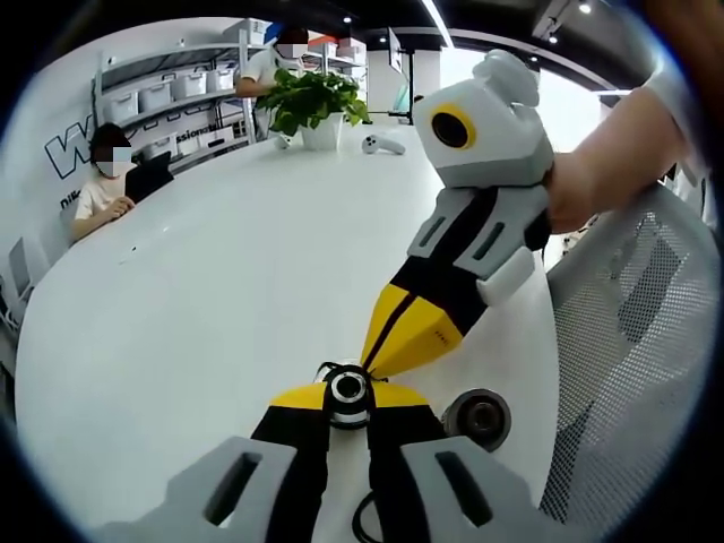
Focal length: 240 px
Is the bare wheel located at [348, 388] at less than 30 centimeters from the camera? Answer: Yes
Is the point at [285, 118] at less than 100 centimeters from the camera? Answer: Yes
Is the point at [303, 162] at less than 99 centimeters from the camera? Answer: Yes
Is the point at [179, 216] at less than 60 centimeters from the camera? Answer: Yes
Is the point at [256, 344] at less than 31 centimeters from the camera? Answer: Yes
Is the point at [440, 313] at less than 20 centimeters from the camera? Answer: Yes
